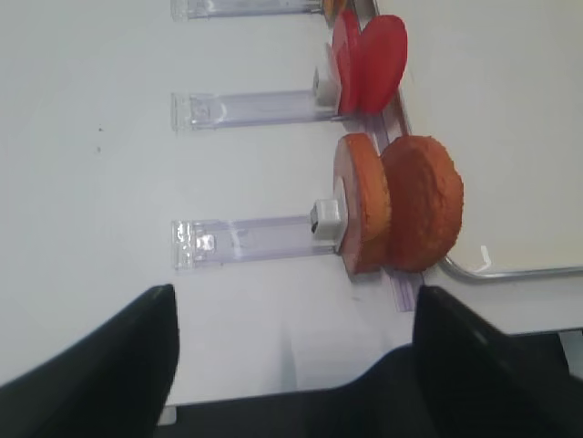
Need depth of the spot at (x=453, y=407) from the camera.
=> 9.4 cm
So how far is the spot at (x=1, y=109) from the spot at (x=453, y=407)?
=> 43.4 cm
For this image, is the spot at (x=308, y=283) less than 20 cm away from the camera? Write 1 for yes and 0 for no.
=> 0
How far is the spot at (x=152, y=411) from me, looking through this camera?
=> 10.2 cm
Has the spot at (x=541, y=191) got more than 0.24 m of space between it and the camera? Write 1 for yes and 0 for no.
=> 1
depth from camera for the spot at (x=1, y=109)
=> 39.4 cm
